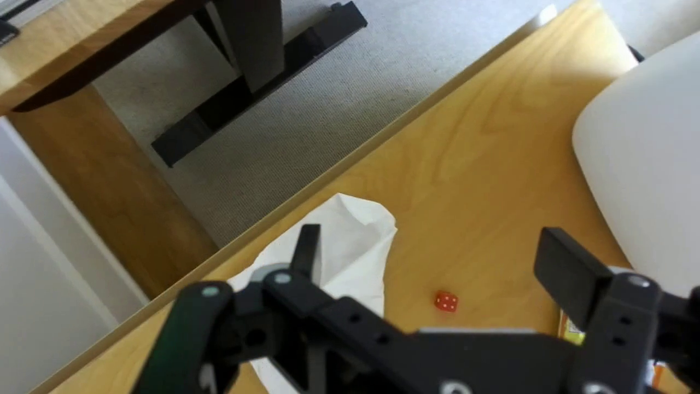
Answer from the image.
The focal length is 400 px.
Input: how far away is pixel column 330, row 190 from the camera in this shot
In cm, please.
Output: 36.9 cm
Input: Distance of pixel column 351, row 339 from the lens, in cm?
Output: 8.3 cm
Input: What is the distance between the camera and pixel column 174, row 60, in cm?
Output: 110.5 cm
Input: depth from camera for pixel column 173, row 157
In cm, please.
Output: 98.9 cm
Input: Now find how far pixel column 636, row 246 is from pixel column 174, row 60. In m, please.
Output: 1.133 m
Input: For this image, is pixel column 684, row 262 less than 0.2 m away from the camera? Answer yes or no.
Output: No
